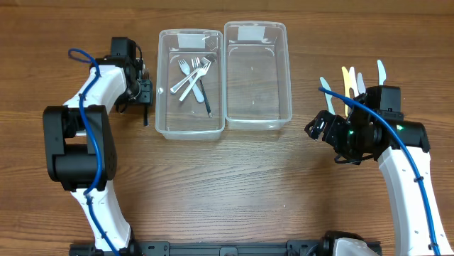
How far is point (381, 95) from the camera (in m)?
0.590
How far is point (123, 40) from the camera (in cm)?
75.7
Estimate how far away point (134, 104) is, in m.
0.870
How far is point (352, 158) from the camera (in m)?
0.708
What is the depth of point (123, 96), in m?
0.815
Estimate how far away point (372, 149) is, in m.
0.563
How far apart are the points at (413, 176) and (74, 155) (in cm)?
51.9
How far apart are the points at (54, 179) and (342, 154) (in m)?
0.563
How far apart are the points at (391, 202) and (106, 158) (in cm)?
45.1
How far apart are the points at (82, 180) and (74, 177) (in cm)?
1.4
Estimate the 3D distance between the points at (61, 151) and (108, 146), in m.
0.069
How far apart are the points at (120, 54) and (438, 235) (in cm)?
69.3
